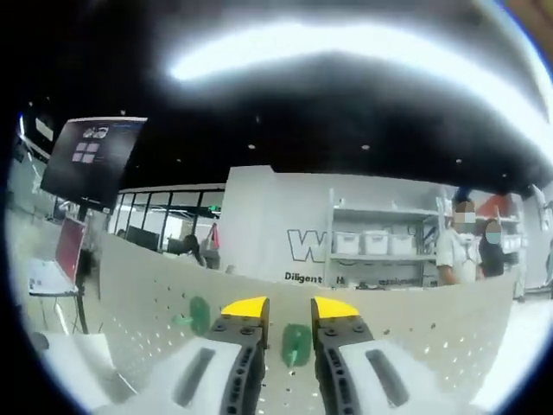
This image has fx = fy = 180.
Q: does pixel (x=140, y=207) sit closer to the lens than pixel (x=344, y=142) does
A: No
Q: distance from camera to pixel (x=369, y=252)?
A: Roughly 1.85 metres
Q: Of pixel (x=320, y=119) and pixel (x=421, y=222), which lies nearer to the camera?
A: Pixel (x=320, y=119)
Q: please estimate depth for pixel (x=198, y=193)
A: Roughly 3.84 metres
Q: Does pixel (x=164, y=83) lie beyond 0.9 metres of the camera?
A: Yes
